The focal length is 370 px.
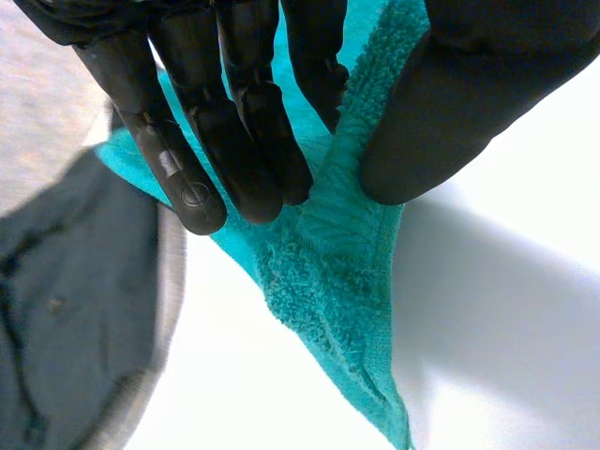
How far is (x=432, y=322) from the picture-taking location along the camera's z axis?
8.65 inches

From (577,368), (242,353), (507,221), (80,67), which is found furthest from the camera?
(80,67)

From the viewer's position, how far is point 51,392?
32.5 centimetres

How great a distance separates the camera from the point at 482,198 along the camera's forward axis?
228 mm

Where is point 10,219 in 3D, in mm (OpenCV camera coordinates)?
(-327, -9, 411)

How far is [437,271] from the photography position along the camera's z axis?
0.744ft

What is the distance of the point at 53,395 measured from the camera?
323 millimetres

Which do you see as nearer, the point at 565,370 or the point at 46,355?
the point at 565,370

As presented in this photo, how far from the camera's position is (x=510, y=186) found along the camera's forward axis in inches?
8.79

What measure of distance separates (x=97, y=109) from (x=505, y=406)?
738mm

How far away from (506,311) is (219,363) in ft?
0.637

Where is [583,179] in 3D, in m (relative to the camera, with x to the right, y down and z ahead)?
(0.161, -0.028, 0.207)

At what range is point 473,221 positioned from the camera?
0.226 m

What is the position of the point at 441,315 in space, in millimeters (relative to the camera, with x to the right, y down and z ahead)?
(84, 52, 219)

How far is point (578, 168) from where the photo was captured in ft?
0.688

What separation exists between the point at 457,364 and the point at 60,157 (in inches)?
27.79

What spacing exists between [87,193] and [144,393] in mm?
204

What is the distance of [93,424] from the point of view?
0.979 feet

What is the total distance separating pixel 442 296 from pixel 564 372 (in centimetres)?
6.9

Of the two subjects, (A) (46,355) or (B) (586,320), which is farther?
(A) (46,355)

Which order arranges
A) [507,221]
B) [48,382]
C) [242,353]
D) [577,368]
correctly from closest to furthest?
1. [577,368]
2. [507,221]
3. [242,353]
4. [48,382]

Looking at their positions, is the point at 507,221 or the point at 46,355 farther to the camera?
the point at 46,355

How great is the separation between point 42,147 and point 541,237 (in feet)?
2.392
